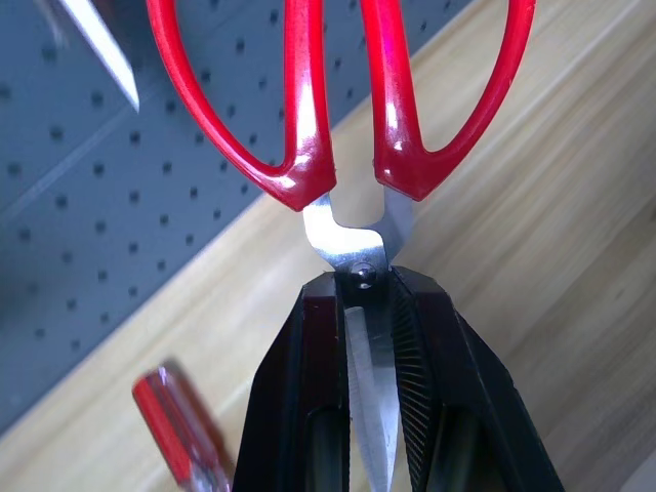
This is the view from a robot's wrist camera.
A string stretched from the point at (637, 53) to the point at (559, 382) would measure 191 mm.
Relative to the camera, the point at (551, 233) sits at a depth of 193 mm.
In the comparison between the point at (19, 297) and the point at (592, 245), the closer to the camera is the point at (592, 245).
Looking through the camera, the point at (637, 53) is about 222 mm away.
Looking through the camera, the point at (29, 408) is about 256 mm away.
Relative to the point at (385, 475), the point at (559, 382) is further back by 60 mm.
